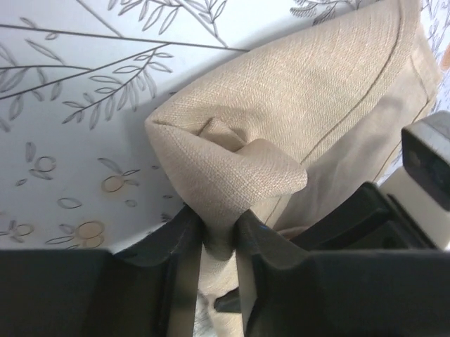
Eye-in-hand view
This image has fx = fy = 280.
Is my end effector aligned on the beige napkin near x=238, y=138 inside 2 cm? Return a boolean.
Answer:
false
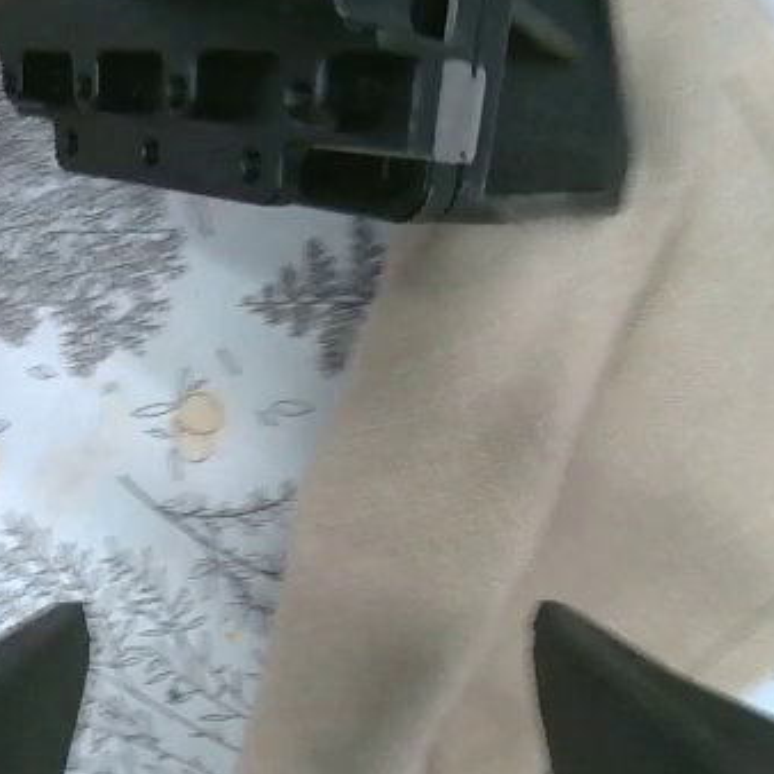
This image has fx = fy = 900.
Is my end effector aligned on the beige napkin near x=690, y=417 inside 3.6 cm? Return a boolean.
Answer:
false
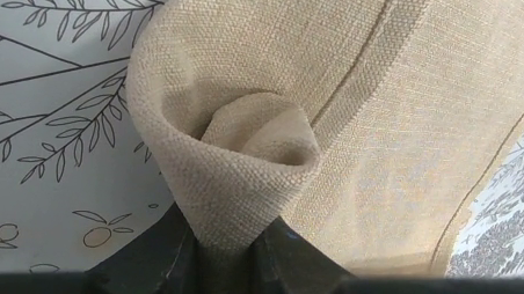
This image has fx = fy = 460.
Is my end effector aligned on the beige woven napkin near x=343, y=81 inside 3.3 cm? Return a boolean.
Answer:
false
